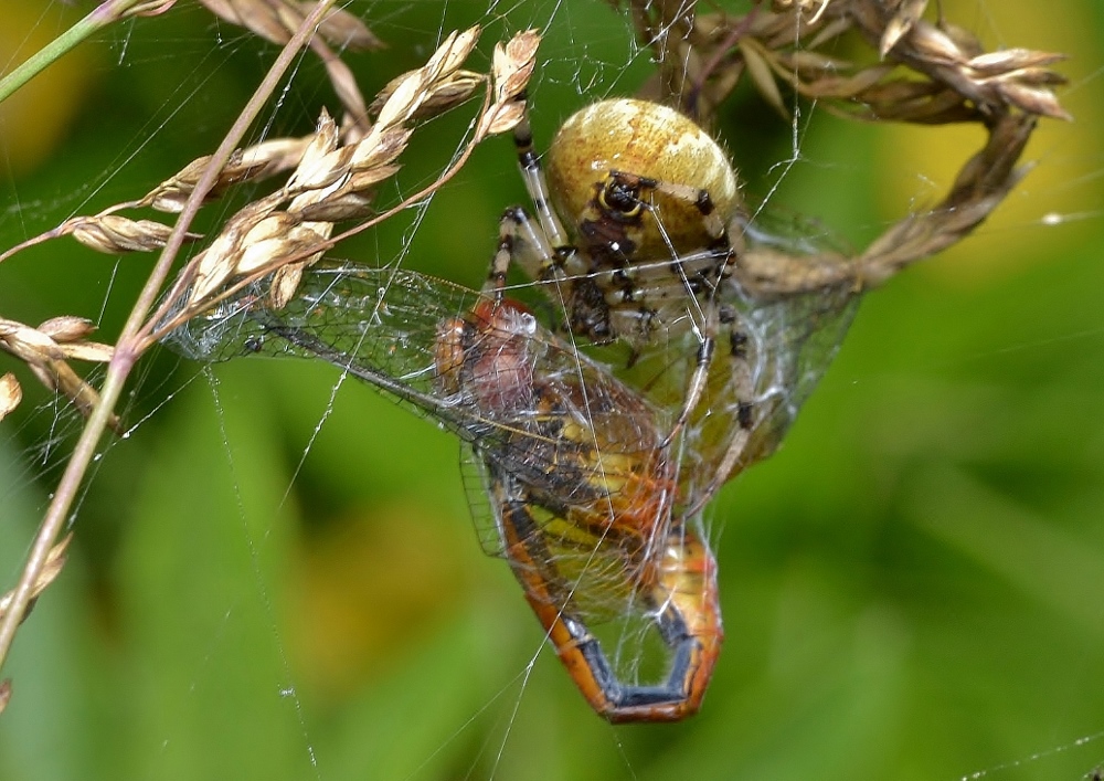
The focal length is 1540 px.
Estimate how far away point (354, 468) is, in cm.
10.7
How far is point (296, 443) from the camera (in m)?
0.106
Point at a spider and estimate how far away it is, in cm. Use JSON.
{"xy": [637, 244], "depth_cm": 8.7}
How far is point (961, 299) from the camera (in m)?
0.113
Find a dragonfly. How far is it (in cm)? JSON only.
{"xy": [553, 451], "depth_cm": 7.8}
